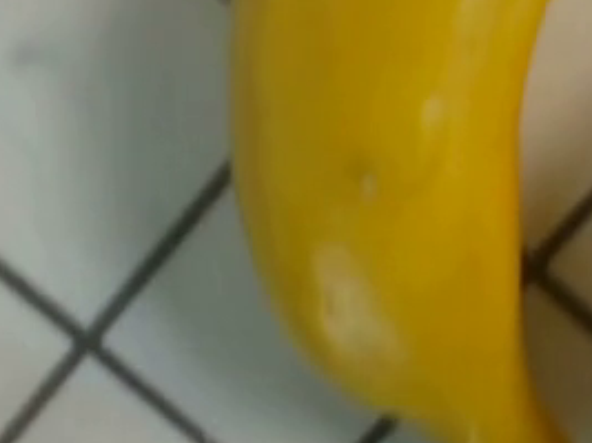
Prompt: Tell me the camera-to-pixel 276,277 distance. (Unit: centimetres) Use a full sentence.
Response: The estimated depth of pixel 276,277 from the camera is 15.3 centimetres.

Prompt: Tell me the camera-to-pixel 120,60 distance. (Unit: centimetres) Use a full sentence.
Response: The estimated depth of pixel 120,60 from the camera is 17.7 centimetres.

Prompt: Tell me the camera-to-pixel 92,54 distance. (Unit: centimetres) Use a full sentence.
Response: The estimated depth of pixel 92,54 from the camera is 17.7 centimetres.

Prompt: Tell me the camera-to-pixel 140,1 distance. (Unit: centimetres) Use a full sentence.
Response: The estimated depth of pixel 140,1 from the camera is 17.5 centimetres.

